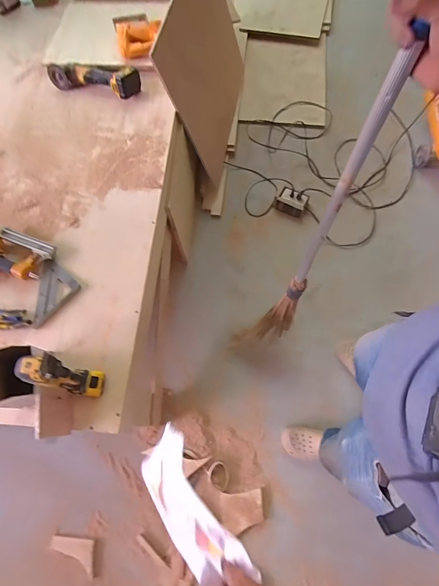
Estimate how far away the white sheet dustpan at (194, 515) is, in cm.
63.9
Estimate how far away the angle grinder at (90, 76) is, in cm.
127.5
